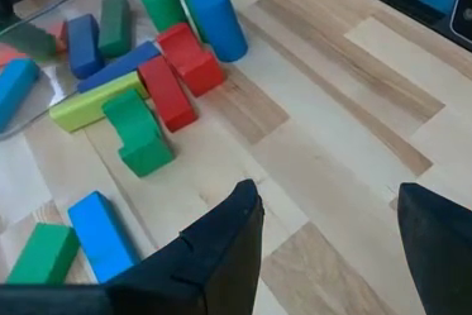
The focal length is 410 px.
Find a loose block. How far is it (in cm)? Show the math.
Pixel: (156, 72)
Opposite edges: (153, 101), (180, 85)
Size in pixels = √((180 − 153)² + (101 − 85)²) = 31 px
Real size ≈ 2.5 cm
Distance = focal length × real size ÷ size in pixels = 410 × 2.5 ÷ 31 = 33.1 cm
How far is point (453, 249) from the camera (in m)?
0.077
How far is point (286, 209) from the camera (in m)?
0.272
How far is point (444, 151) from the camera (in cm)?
27.7
